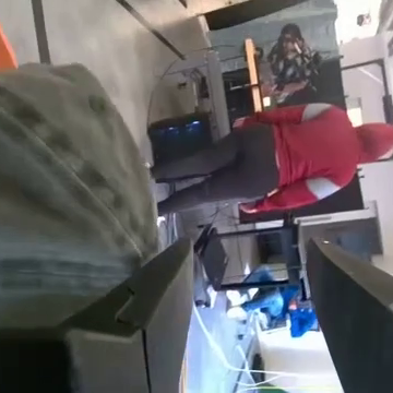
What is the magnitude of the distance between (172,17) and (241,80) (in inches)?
46.54

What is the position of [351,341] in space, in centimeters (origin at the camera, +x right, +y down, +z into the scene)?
(3.3, 3.1, 7.3)

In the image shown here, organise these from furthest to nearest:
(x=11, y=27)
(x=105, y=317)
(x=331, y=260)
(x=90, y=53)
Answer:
(x=90, y=53) > (x=11, y=27) > (x=331, y=260) > (x=105, y=317)

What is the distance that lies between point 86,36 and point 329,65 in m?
2.34

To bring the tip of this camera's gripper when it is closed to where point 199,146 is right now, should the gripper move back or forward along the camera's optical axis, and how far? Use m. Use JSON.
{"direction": "forward", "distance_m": 2.714}

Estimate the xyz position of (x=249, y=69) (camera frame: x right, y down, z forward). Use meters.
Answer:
(0.438, -1.049, 2.903)

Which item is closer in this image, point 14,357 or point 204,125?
point 14,357

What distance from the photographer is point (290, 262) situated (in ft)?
10.19

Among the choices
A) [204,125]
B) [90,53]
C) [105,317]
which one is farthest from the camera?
[204,125]

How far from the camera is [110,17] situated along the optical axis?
8.038 feet

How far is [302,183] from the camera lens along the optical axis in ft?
6.05

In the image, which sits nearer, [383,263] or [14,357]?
[14,357]

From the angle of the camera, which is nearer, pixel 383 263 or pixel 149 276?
pixel 149 276

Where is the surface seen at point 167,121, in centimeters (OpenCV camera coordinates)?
(-23.0, -60.2, 286.7)

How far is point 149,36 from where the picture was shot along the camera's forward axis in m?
3.06

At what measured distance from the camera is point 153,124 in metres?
2.88

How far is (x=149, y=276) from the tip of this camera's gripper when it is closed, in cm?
3.9

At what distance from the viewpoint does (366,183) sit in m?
3.68

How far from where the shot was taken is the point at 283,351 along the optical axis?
499.7cm

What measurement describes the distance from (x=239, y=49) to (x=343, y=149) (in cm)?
181.6

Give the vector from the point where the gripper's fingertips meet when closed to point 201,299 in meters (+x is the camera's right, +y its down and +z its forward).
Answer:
(0.035, 0.982, 3.333)

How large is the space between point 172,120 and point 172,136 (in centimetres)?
13.6

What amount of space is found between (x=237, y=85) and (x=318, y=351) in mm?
3809

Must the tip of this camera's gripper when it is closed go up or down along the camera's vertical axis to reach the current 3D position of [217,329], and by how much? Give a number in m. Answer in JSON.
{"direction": "down", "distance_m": 1.403}

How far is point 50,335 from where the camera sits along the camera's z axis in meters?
0.04

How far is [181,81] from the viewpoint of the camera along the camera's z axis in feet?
11.46

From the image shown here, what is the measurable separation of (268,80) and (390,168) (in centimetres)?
164.0
